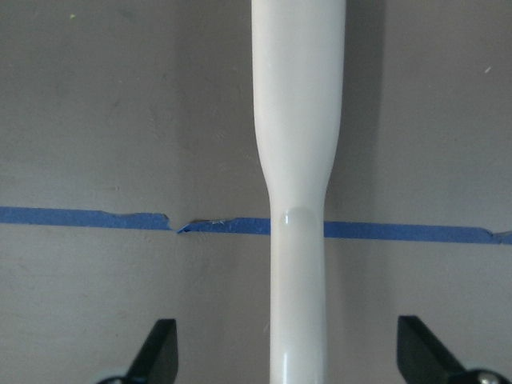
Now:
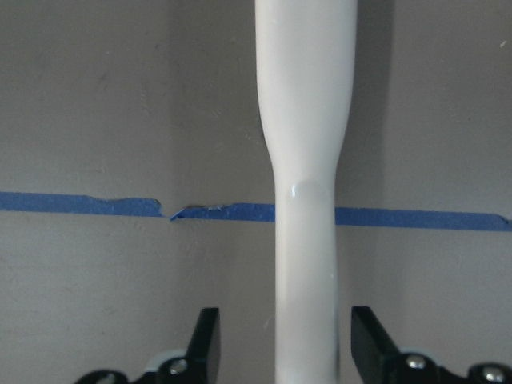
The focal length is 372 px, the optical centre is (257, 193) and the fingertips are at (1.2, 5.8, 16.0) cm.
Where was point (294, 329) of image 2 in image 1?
[289, 339]
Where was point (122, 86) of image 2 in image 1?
[133, 111]
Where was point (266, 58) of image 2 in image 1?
[263, 93]
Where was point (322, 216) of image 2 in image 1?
[311, 239]
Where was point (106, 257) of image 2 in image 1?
[119, 266]
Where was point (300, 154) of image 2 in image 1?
[293, 181]
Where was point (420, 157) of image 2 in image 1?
[409, 175]
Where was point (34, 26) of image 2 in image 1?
[54, 57]
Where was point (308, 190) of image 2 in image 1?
[299, 216]
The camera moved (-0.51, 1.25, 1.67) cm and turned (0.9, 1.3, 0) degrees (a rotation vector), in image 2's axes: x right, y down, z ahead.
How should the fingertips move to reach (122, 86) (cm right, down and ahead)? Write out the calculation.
Same point in image 1: (133, 111)
Lens distortion: small
Without the rotation = (133, 111) rotated by (-0.9, -1.3, 0) degrees = (124, 116)
Shift in y = 116 - 86 = 30 px
Pixels from centre = 116 - 193 = -77 px
Depth = (focal length * move down - pixels from centre * move ahead) / shift = (372 * 1.25 - (-77) * 1.67) / 30 = (465 - (-128.59)) / 30 = 593.59 / 30 = 19.8 cm
Right of the camera = (x - centre x) * depth / focal length = (122 - 257) * 19.8 / 372 = -7.2 cm
Down from the camera = (y - centre y) * depth / focal length = (86 - 193) * 19.8 / 372 = -5.7 cm
From the fingertips = (right, down, depth) - fingertips = (-7.2, -5.7, 19.8) - (1.2, 5.8, 16.0) = (-8.4, -11.5, 3.8) cm
Between the fingers? no
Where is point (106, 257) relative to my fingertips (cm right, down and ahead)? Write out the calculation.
Same point in image 1: (119, 266)
Lens distortion: small
Without the rotation = (119, 266) rotated by (-0.9, -1.3, 0) degrees = (109, 273)
Shift in y = 273 - 257 = 16 px
Pixels from centre = 273 - 193 = 80 px
Depth = (focal length * move down - pixels from centre * move ahead) / shift = (372 * 1.25 - 80 * 1.67) / 16 = (465 - 133.6) / 16 = 331.4 / 16 = 20.7 cm
Right of the camera = (x - centre x) * depth / focal length = (106 - 257) * 20.7 / 372 = -8.4 cm
Down from the camera = (y - centre y) * depth / focal length = (257 - 193) * 20.7 / 372 = 3.6 cm
From the fingertips = (right, down, depth) - fingertips = (-8.4, 3.6, 20.7) - (1.2, 5.8, 16.0) = (-9.6, -2.2, 4.7) cm
Between the fingers? no
